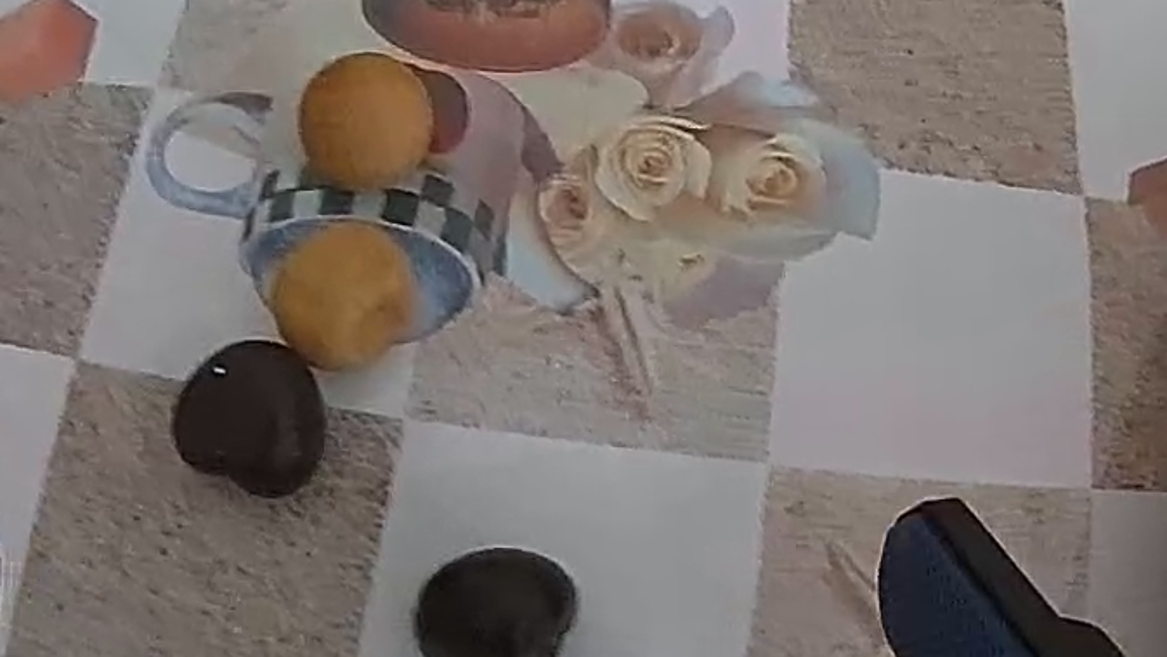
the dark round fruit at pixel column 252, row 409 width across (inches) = 1
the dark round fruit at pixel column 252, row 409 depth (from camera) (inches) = 7
